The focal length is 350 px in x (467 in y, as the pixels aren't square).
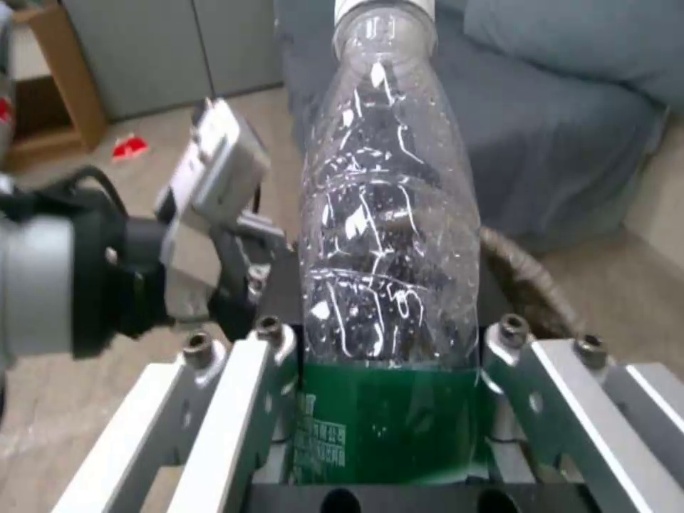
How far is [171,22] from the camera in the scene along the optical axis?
156.5cm

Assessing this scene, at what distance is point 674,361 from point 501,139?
1.484ft

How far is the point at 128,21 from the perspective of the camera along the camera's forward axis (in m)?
1.51

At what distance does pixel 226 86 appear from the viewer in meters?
1.80

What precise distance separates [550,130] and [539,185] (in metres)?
0.08

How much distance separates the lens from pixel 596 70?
0.71 m

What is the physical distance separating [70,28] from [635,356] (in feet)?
6.69

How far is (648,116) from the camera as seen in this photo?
0.68 m

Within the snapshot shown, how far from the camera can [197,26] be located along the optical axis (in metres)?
1.61

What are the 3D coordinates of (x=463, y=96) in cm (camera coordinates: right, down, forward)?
(26.7, -26.4, 75.9)

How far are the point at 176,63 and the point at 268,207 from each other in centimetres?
94.3

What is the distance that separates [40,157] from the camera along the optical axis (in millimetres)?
1499

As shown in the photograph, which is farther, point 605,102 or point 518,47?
point 518,47

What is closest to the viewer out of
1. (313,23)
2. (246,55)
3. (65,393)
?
(65,393)

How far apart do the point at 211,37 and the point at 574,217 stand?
163.9 centimetres

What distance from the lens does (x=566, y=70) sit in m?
0.76

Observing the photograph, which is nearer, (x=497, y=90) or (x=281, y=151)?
(x=497, y=90)

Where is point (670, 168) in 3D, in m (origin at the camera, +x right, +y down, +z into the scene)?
(0.737, -0.148, 0.767)

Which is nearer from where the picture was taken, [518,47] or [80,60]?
[518,47]

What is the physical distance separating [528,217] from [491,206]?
0.09 m

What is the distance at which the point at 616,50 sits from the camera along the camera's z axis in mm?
668

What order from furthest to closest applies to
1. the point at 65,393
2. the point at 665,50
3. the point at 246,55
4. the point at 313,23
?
1. the point at 246,55
2. the point at 313,23
3. the point at 65,393
4. the point at 665,50

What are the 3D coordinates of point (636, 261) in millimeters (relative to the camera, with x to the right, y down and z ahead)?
(701, 9, 813)
